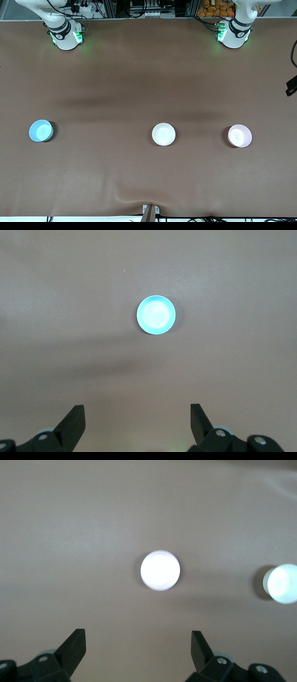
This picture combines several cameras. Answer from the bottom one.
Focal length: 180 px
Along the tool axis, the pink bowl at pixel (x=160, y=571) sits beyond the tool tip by 42.0 cm.
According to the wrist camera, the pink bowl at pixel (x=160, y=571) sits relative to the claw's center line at 3.3 cm up.
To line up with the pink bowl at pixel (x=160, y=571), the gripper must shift right.
